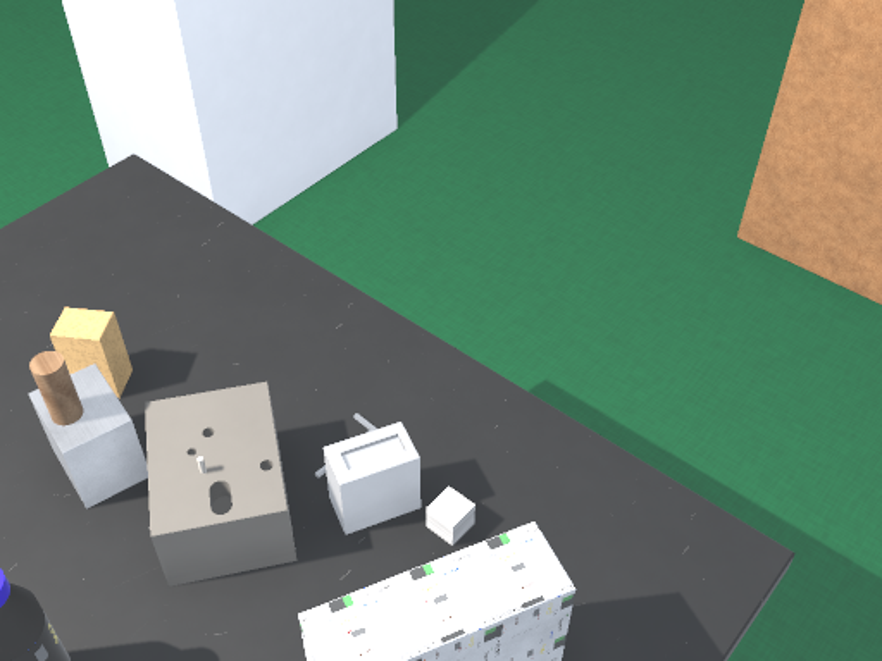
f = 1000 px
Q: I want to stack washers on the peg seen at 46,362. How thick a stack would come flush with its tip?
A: 6 cm
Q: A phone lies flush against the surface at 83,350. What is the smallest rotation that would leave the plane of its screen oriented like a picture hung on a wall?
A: 0 deg
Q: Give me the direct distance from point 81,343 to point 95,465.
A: 12 cm
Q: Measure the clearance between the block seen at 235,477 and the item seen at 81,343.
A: 8 cm
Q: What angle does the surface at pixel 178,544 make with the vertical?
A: 0 deg
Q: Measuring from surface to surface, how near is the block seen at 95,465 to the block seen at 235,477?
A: 1 cm
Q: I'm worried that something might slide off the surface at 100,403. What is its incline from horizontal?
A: 0 deg
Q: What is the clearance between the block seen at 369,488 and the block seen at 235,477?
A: 4 cm
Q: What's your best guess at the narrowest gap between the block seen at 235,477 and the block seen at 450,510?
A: 11 cm
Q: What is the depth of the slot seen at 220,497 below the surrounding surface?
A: 2 cm
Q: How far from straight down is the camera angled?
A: 44 deg
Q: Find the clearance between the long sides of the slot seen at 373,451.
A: 2 cm
